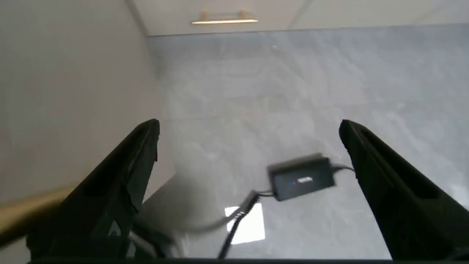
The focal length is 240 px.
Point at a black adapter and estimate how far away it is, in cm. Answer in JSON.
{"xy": [300, 177], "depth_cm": 74.7}
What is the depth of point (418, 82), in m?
0.896
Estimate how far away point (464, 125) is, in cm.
89.2
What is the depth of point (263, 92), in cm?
82.1
